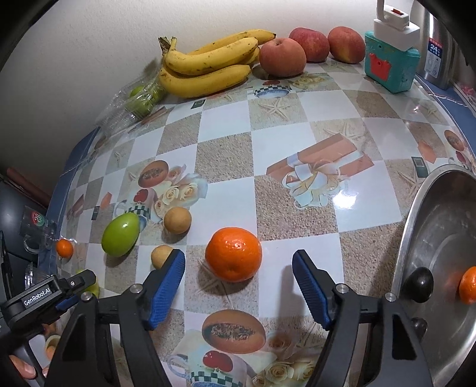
Q1. Suppose a light puff of air blows the green apple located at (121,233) slightly toward the camera's left. Do the green apple and the tangerine located at (233,253) end up further apart or closer together?
A1. further apart

Q2. If a laser pointer's dot moved from the tangerine located at (233,253) to the green apple on a screen displaying this picture, would it travel right or left?
A2. left

